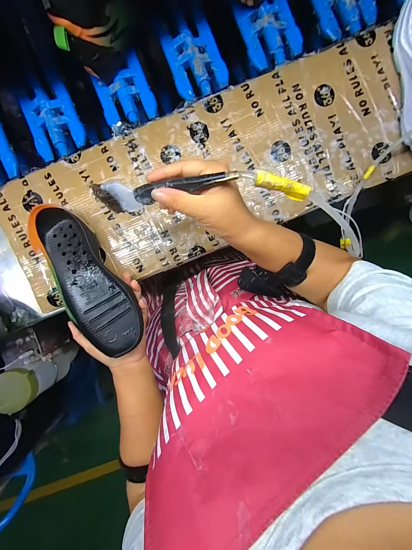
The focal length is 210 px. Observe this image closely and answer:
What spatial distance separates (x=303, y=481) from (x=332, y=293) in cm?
20.7

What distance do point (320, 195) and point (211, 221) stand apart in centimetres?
25.2

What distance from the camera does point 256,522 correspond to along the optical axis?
0.438 ft

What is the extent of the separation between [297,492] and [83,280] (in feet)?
1.147

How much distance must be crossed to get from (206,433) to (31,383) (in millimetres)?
396

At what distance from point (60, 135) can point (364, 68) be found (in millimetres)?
531

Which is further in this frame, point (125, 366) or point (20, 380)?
point (20, 380)

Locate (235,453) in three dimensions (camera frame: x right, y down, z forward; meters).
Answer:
(0.023, 0.137, 0.165)

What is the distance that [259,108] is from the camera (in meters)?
0.353

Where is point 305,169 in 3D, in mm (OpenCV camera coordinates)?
(167, -177, 359)

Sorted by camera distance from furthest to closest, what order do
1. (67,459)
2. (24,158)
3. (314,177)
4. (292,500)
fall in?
(67,459) > (24,158) > (314,177) > (292,500)

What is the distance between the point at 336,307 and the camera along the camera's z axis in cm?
26.9

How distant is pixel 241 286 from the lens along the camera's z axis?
1.050ft

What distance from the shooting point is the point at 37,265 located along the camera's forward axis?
37.5 centimetres

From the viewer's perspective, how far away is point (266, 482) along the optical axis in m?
0.143

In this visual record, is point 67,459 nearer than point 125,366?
No

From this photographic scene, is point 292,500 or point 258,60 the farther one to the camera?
point 258,60

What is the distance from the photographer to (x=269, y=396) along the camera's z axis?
0.175m

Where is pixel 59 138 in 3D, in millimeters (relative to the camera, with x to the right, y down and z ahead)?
(-267, -248, 390)

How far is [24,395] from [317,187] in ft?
2.082

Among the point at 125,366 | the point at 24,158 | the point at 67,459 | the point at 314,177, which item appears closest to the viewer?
the point at 125,366

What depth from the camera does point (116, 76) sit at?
38.2 centimetres

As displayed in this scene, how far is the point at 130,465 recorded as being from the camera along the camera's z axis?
0.306 meters
